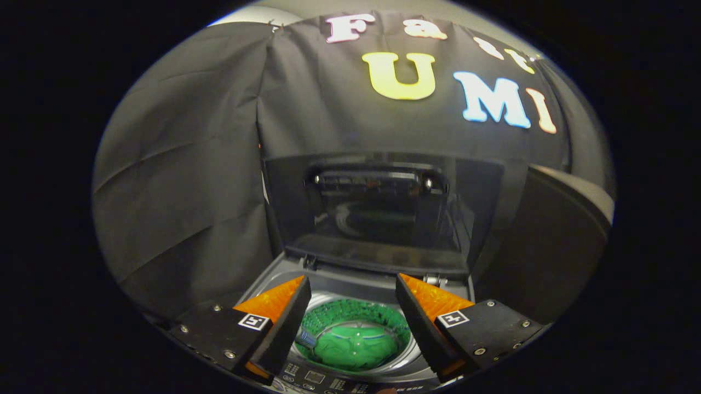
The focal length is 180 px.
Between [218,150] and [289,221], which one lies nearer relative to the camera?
[289,221]

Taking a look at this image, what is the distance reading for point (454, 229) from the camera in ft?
0.80

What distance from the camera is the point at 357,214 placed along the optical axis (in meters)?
0.28

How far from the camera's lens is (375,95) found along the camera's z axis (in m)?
0.61

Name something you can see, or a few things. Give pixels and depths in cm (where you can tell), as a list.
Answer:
- bright green garment (356, 345)
- drum (383, 320)
- top-loading washing machine (340, 284): 31.4 cm

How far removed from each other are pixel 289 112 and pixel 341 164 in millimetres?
572

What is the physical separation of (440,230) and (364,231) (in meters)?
0.12

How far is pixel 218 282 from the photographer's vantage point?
20.84 inches

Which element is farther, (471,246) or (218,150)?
(218,150)

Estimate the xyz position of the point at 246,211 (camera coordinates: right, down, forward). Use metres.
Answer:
(-0.447, 0.034, 0.643)

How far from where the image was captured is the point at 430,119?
2.014ft

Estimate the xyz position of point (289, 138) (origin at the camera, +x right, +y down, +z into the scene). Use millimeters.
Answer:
(-271, -312, 656)

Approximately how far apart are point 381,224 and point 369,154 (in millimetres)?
123

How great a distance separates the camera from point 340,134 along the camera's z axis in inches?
26.83

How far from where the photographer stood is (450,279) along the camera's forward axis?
0.28m

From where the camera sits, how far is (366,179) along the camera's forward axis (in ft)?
0.81

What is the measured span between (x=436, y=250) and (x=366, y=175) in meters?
0.18

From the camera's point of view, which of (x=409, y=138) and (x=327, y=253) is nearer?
(x=327, y=253)
